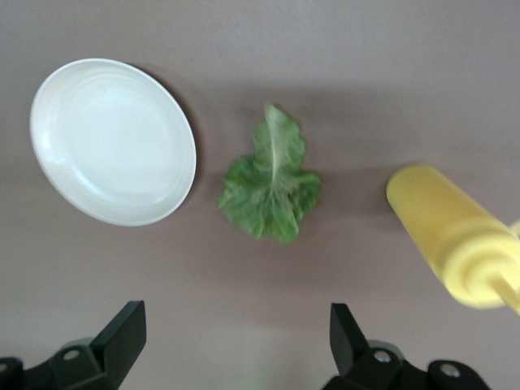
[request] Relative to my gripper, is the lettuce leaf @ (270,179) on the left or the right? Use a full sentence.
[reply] The lettuce leaf @ (270,179) lies to the gripper's right.
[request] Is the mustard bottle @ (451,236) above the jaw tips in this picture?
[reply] Yes.
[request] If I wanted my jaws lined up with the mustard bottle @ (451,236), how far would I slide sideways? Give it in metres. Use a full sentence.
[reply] Laterally, the mustard bottle @ (451,236) lies away from the gripper tips by 0.156 m right.
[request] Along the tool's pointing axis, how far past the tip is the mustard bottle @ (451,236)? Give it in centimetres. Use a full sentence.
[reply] Depth-wise, along the approach, the mustard bottle @ (451,236) lies in front of the fingers by 7.6 cm.
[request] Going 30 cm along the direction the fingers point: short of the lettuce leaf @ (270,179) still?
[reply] no
